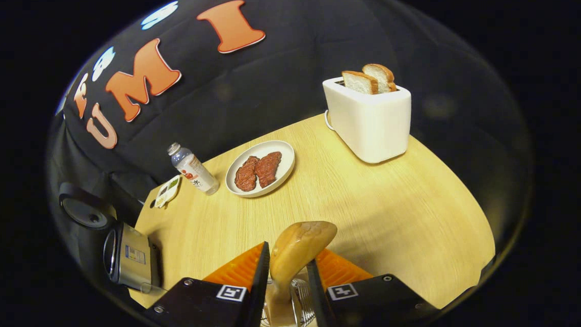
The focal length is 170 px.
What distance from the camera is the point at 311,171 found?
36.5 cm

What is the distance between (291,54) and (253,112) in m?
0.273

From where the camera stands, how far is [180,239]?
0.334 m

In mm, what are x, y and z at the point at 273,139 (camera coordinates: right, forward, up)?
(-57, 541, 93)

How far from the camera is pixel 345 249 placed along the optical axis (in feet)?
0.676

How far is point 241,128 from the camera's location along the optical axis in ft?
1.915

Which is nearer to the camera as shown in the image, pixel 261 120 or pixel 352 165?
pixel 352 165

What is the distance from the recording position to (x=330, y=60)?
1.464 ft

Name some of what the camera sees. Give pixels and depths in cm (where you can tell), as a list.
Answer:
- small bottle (192, 170): 37.4 cm
- cooker (128, 256)
- white toaster (370, 121): 23.4 cm
- clear glass chopstick holder (299, 301)
- wooden spoon (299, 248): 9.3 cm
- wooden table (390, 215): 21.9 cm

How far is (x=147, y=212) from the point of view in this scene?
0.522 metres

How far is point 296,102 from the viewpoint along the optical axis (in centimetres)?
54.6

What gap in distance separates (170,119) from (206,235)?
0.504 m

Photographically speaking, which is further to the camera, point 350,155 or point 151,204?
point 151,204

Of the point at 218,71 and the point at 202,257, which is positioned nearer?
the point at 202,257

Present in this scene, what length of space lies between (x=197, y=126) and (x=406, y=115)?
2.116 ft

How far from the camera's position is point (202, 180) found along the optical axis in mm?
401

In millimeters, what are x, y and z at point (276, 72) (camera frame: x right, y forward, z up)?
(-42, 461, 339)

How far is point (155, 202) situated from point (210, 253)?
499 millimetres
